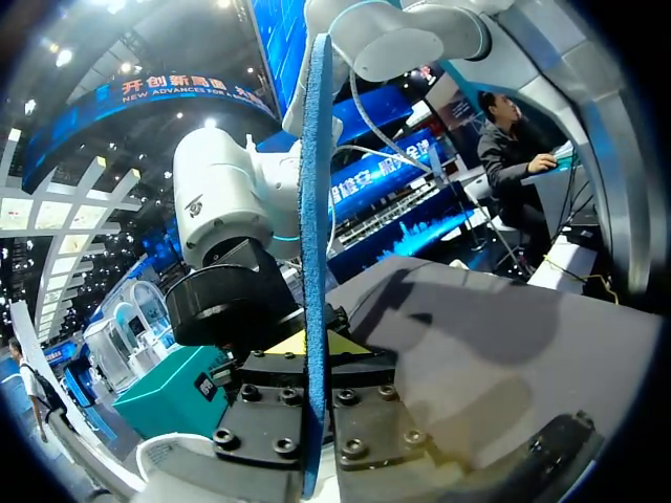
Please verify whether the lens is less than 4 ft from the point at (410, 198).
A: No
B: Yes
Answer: A
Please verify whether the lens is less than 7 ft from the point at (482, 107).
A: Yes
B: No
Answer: A
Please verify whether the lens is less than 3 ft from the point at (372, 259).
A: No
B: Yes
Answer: A
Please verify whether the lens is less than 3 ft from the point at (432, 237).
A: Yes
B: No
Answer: B
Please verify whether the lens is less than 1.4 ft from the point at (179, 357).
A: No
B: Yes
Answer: A
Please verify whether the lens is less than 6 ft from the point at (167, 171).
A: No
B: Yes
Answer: A
